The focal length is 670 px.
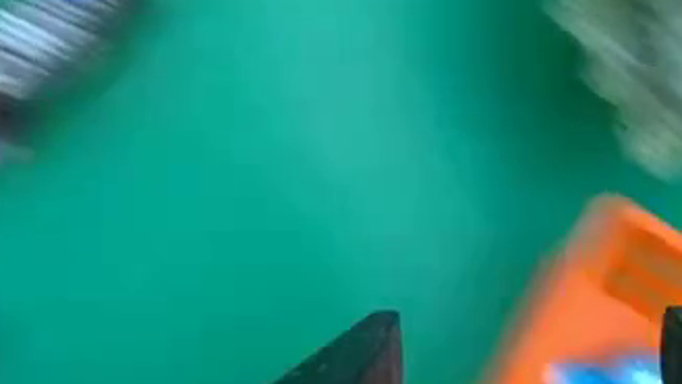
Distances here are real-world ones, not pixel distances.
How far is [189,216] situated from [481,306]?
0.106 m

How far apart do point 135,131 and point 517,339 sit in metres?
0.150

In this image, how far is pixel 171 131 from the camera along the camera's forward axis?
0.243 m

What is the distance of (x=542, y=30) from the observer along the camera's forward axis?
25.6cm

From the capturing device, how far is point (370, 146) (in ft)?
0.808

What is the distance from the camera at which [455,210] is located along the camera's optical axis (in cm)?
24.5

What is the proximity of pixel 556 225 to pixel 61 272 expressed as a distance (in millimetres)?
170

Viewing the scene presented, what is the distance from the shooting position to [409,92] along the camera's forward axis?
0.250 meters

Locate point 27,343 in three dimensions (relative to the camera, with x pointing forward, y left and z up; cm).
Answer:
(23.1, 9.7, -4.8)

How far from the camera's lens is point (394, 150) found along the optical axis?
247 millimetres

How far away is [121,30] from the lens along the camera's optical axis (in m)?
0.246

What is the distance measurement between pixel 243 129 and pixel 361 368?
17.3cm

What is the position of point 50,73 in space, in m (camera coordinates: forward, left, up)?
(0.239, 0.091, 0.037)

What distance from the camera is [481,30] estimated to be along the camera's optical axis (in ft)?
0.836

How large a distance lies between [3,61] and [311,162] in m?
0.099

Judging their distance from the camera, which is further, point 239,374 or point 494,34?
point 494,34

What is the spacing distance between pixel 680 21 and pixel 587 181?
104 mm

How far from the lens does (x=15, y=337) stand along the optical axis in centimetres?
23.1

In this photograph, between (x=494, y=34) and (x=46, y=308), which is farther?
(x=494, y=34)

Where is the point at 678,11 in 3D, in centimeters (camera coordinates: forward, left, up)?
(15.3, -8.1, 4.4)
